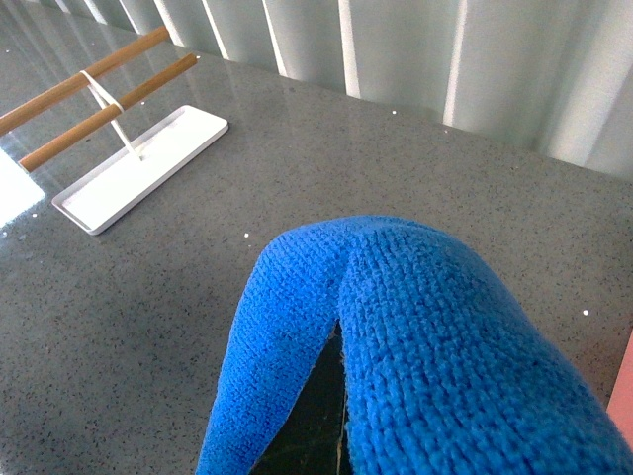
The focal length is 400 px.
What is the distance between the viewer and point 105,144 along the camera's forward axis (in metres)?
0.63

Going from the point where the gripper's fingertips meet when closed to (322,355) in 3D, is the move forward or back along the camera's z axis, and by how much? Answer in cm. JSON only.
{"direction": "back", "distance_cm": 2.3}

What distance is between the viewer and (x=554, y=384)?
0.07 m

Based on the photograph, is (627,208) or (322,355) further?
(627,208)

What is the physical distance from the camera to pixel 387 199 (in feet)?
1.52

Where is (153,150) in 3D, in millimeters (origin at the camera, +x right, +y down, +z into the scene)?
(-245, -138, 590)

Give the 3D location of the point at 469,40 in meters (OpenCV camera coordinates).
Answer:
(0.171, -0.227, 0.437)

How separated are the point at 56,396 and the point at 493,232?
1.511ft

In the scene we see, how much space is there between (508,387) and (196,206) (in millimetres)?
486

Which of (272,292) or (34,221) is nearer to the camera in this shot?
(272,292)

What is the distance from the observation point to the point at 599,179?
0.43m

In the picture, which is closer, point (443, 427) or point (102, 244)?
point (443, 427)

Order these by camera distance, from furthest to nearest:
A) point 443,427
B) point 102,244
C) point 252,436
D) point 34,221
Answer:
point 34,221
point 102,244
point 252,436
point 443,427

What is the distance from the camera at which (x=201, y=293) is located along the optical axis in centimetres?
41.9

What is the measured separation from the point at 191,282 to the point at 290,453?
39.6cm

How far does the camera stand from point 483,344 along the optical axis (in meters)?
0.07

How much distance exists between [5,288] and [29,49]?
807 millimetres

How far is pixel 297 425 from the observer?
0.06 m

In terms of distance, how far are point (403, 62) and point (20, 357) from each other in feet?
1.90

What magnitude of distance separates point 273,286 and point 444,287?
0.05m

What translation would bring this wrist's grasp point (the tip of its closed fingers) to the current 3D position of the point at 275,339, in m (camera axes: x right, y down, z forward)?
(-0.019, 0.003, 0.004)

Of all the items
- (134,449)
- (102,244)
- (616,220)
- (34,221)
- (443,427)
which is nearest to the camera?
(443,427)

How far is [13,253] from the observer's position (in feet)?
1.65

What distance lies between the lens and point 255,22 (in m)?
0.65

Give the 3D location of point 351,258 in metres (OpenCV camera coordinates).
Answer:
(0.008, 0.004, 0.096)

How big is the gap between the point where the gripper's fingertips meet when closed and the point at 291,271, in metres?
0.02

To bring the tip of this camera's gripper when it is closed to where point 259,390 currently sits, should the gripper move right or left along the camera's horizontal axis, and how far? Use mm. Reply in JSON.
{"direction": "left", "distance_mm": 23}
